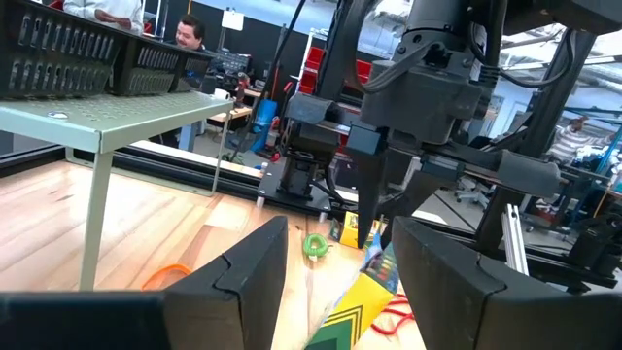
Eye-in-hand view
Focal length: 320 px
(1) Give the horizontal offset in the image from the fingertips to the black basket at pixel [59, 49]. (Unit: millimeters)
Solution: Probably 163 mm left.
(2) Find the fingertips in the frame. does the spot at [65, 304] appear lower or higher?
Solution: The spot at [65, 304] is lower in the frame.
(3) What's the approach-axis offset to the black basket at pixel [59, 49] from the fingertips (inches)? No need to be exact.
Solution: 4 in forward.
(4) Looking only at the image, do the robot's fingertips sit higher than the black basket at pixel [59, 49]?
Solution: No.
